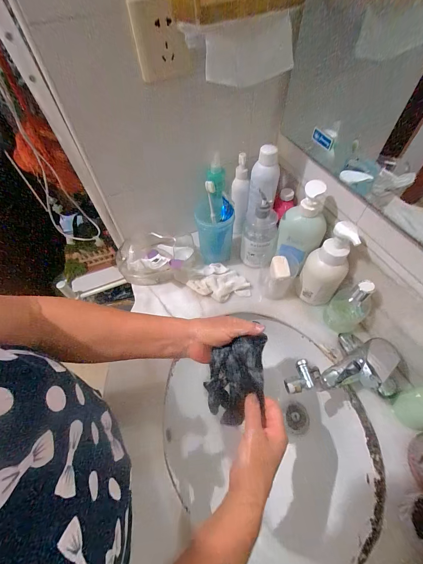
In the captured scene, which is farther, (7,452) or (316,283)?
(316,283)

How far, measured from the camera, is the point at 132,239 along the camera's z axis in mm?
655

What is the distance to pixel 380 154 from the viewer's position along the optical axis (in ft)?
2.50

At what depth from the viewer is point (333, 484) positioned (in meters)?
0.47

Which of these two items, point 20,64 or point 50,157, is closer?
point 20,64

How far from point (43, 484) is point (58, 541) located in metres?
0.04

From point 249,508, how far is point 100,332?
10.94 inches

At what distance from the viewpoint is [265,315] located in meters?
0.56

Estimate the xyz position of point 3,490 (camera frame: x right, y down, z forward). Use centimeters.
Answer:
(-15.0, 15.1, 17.9)

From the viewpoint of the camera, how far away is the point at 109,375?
1.519 feet

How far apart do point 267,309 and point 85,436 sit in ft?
1.34

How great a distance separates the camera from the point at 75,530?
192 mm

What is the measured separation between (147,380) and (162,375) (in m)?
0.03

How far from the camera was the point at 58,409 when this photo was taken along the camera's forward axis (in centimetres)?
23.4

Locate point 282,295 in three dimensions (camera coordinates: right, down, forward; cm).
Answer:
(16.0, 3.0, 55.9)

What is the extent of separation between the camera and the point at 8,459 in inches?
7.47

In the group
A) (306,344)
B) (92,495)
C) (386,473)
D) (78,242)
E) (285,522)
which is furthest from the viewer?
(78,242)

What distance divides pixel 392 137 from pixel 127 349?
0.93 meters

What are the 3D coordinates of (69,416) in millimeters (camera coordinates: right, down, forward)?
(-139, 132, 242)

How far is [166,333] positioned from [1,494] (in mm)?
218

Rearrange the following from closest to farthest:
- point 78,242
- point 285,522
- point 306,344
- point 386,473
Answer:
point 386,473 < point 285,522 < point 306,344 < point 78,242

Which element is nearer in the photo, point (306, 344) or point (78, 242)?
point (306, 344)

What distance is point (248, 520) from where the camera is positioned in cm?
27.3
